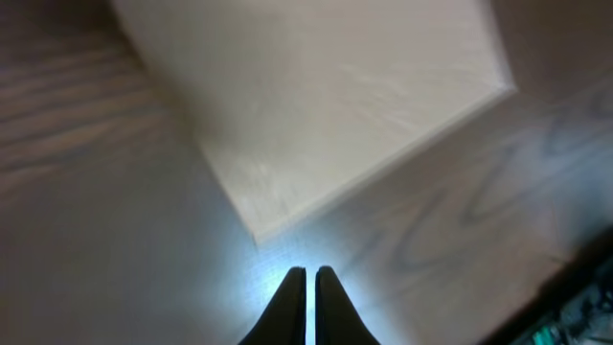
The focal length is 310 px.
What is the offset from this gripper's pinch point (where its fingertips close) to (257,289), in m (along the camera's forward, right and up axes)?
(0.175, -0.044, -0.068)

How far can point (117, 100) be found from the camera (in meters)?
0.220

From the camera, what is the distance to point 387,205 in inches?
11.95

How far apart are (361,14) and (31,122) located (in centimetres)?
26.2

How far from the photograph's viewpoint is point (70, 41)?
208 mm

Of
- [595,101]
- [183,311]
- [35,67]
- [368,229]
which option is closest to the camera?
[35,67]

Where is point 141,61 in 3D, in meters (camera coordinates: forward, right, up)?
(0.222, -0.121, 0.080)

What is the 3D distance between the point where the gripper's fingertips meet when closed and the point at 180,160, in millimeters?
179

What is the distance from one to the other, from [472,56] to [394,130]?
0.391ft

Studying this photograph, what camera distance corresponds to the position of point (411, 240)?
0.318m

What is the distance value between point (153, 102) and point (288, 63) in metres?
0.109

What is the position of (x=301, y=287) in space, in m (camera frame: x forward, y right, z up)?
(0.078, -0.002, -0.029)

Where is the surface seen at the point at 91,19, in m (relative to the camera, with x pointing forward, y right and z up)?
(0.210, -0.149, 0.105)

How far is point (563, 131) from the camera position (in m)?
0.373

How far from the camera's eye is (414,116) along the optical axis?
0.989 ft

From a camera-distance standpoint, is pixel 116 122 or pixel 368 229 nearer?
pixel 116 122

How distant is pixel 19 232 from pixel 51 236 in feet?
0.059

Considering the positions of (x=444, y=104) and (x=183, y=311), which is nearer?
(x=183, y=311)

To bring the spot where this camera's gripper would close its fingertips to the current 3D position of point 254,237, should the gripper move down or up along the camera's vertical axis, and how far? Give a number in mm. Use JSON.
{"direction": "down", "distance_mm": 21}

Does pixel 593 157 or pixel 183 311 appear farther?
pixel 593 157

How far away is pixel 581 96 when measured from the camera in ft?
1.233

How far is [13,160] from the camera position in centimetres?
20.5

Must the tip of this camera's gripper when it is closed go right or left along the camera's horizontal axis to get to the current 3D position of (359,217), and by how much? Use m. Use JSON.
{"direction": "right", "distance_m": 0.049}

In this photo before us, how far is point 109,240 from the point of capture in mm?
229

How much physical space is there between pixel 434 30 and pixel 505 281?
30.1 cm

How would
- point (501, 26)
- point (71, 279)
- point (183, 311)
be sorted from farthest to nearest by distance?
point (501, 26)
point (183, 311)
point (71, 279)

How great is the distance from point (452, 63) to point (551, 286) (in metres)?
0.321
